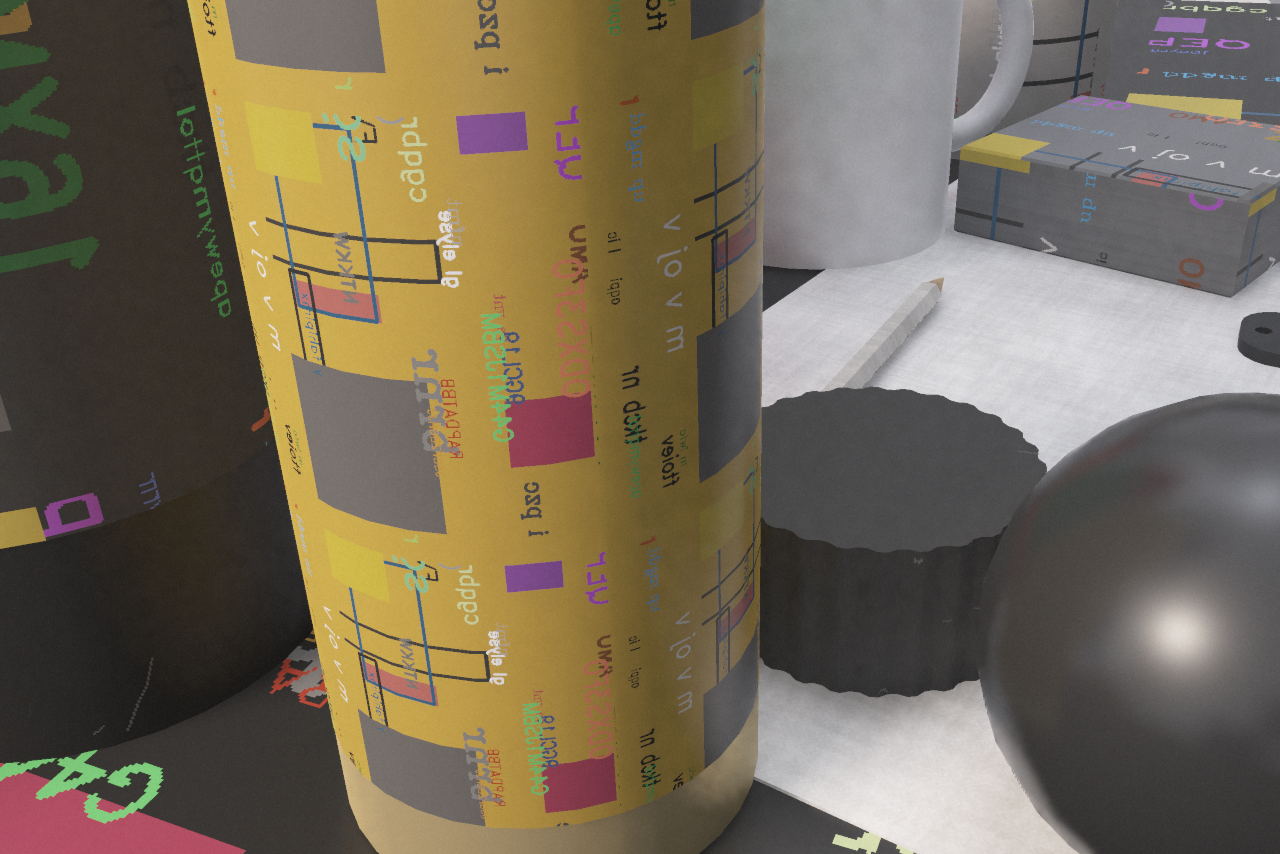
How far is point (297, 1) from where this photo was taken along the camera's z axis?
119mm

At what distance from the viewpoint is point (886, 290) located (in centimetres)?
35.7

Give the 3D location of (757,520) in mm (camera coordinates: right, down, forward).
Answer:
(16, 13, 172)

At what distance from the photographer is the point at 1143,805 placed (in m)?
0.141

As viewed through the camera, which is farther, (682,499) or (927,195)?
(927,195)

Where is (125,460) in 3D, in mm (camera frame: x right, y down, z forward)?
(-76, 5, 187)

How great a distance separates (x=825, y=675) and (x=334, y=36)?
133 millimetres

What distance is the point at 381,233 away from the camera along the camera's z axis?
0.128 meters

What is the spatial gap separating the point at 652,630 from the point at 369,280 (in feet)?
0.183

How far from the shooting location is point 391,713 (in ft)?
0.532

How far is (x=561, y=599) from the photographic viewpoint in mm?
148

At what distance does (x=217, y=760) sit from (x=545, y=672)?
0.253 feet

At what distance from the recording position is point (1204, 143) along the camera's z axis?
14.76 inches

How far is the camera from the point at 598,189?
0.417ft

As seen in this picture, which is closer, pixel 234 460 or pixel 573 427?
pixel 573 427

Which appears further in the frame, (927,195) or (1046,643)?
(927,195)

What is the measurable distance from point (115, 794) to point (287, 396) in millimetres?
87
